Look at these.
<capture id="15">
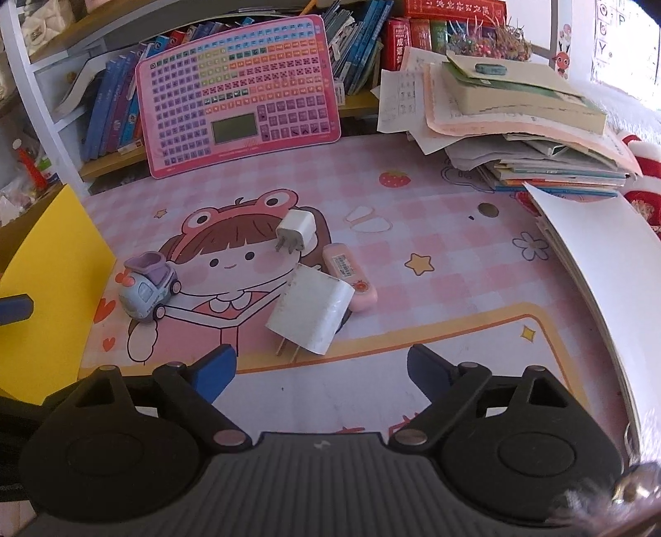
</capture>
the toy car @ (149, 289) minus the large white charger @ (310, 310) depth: 40 millimeters
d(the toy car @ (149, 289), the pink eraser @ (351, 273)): 173 millimeters
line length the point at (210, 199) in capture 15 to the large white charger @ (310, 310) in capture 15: 253 millimeters
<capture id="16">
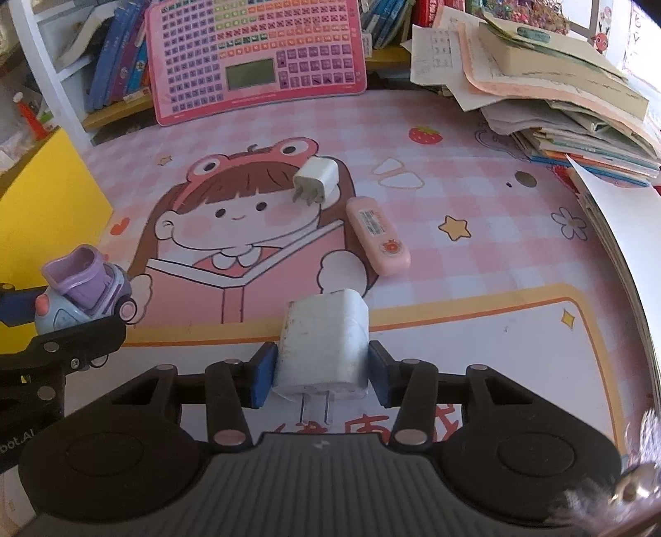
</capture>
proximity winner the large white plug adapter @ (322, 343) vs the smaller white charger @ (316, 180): The large white plug adapter
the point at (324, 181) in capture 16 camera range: 230 millimeters
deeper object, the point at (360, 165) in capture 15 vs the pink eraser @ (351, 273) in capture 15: The point at (360, 165) in capture 15
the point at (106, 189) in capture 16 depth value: 316 millimeters
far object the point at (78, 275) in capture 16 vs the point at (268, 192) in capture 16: The point at (268, 192) in capture 16
